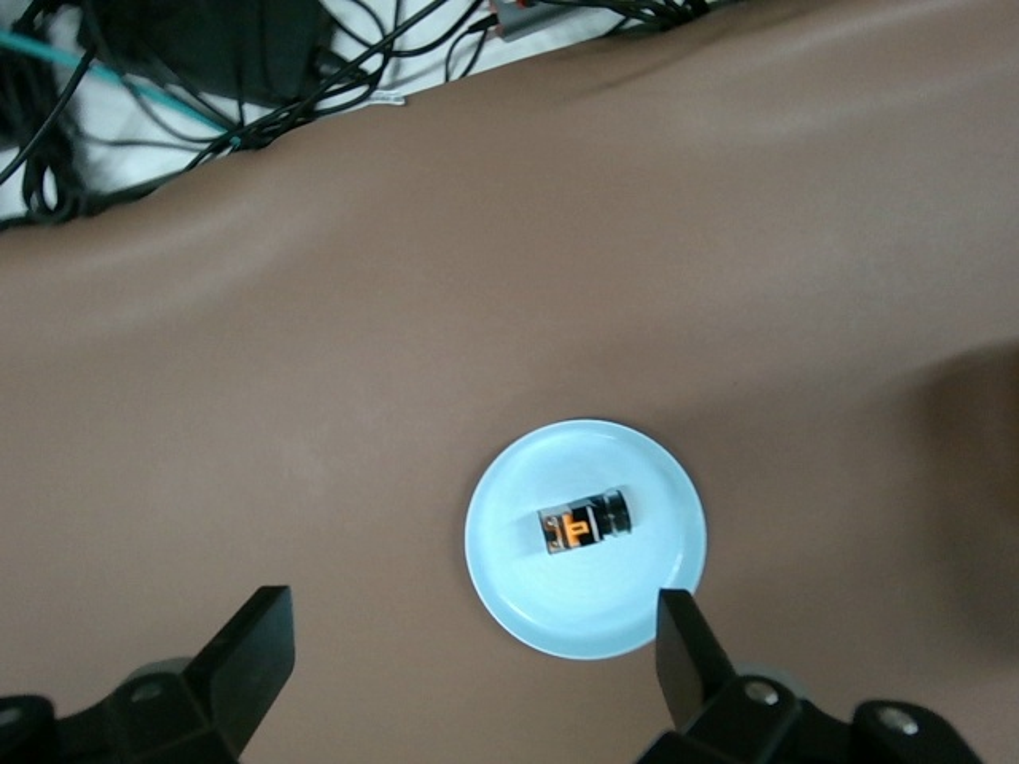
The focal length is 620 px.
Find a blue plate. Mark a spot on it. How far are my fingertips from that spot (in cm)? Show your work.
Where the fingertips would meet: pixel (475, 622), depth: about 16.4 cm
Blue plate: pixel (578, 604), depth: about 48.8 cm
Ahead = object depth - fingertip depth = 48.8 - 16.4 = 32.4 cm
Right of the fingertips: about 6.1 cm
Down from the fingertips: about 10.8 cm
Straight-line distance = sqrt(ahead^2 + right^2 + down^2) = sqrt(32.4^2 + 6.1^2 + 10.8^2) = 34.7 cm
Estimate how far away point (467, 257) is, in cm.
49.7
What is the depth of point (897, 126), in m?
0.495
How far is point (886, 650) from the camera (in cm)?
49.2
